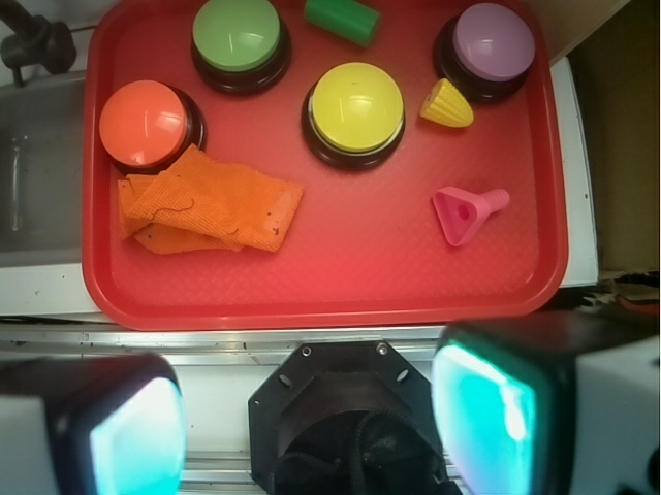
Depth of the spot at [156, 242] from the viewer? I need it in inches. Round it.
roughly 11 in
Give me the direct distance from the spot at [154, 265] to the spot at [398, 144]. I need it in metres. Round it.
roughly 0.22 m
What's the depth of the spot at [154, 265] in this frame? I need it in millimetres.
roughly 278 mm
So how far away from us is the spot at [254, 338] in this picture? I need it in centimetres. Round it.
roughly 28 cm
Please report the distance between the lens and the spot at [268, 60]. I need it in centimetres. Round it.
roughly 26 cm
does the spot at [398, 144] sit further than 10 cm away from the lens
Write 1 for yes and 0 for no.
1
